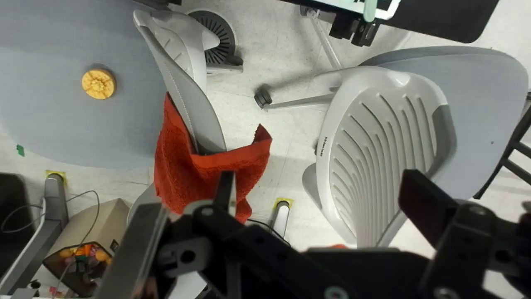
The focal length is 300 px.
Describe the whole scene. A wrist or hand-held camera looks down on a room with grey tabletops, a pale floor and a white slotted chair-like piece on the right. A red-orange cloth hangs over a curved grey edge near the middle, and a round yellow object rests on the grey surface at left. Dark gripper parts fill the bottom of the view.
Planning a pinch grasp on the yellow disc @ <98, 83>: how wide is it? I need it in centimetres. Digits only. 7.8
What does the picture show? It shows a top-down view of grey surfaces, a white slotted chair-like piece, a red-orange cloth and a round yellow object, with a dark gripper at the bottom.
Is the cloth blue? No, it's red-orange.
